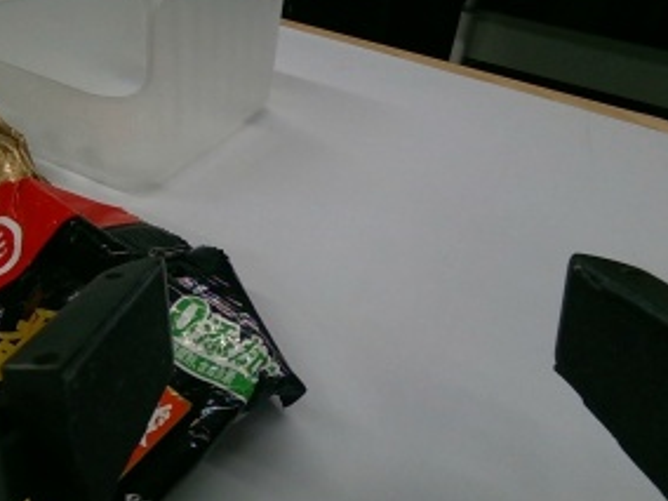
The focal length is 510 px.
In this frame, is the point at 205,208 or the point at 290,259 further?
the point at 205,208

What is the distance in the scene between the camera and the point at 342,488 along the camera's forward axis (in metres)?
0.153

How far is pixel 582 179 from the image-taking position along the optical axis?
307 mm

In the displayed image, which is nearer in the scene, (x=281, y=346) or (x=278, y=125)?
(x=281, y=346)

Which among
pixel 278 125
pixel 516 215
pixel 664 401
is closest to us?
pixel 664 401

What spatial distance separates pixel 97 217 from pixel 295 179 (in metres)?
0.107

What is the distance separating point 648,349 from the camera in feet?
0.249

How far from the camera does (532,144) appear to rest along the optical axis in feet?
1.096

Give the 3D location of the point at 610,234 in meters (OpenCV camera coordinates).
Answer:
(0.144, -0.009, 0.269)

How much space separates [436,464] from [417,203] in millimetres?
142

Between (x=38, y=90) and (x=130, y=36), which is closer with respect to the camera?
(x=38, y=90)

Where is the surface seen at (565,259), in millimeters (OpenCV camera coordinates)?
(111, 5, 248)

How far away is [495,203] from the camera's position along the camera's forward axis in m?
0.278

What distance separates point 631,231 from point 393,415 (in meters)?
0.181

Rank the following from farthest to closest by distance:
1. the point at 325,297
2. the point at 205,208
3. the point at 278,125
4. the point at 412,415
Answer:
1. the point at 278,125
2. the point at 205,208
3. the point at 325,297
4. the point at 412,415

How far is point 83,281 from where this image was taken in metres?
0.161

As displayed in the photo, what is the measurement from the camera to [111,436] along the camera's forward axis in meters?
0.070

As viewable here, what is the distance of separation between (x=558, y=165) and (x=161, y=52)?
0.780 feet

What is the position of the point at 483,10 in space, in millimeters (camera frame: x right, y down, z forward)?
(460, -740, 1579)

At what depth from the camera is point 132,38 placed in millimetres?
336

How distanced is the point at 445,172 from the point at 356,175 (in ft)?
0.176

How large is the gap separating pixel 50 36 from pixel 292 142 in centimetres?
14.7

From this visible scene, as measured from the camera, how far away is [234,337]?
14.7 cm
